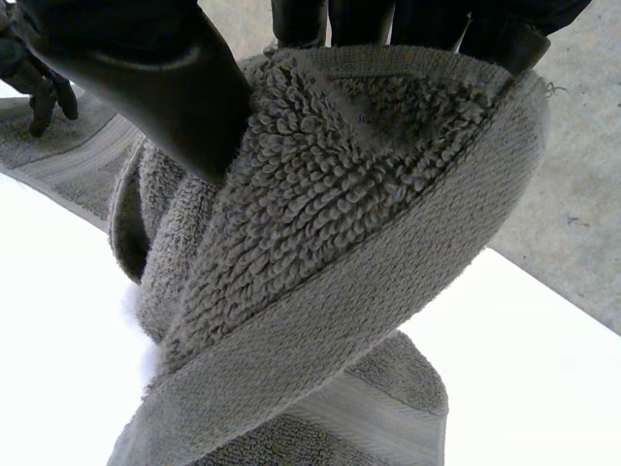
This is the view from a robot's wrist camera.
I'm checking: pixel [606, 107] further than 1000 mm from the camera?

no

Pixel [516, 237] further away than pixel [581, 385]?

yes

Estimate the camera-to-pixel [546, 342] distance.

489 mm

